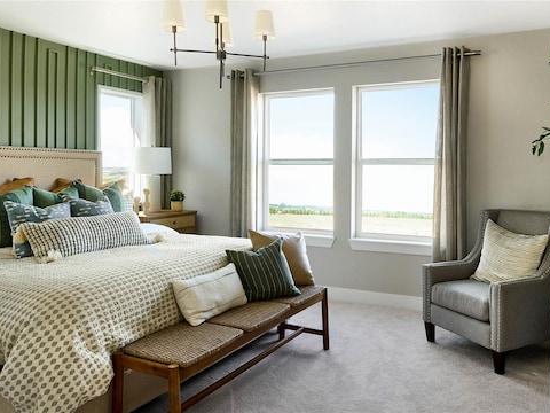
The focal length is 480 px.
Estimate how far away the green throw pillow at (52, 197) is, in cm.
355.7
